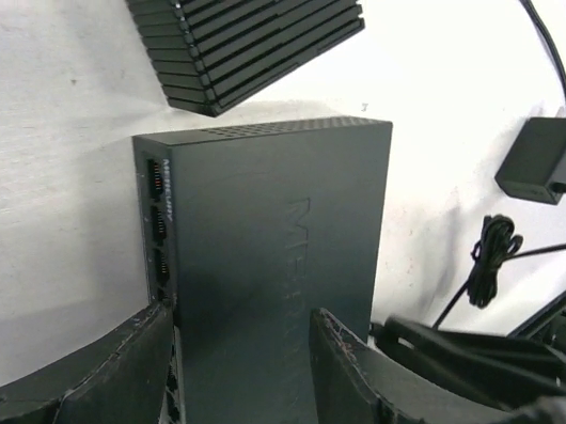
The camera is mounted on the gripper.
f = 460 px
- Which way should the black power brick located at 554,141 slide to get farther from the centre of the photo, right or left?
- Right
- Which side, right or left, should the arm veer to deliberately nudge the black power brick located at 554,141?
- Right
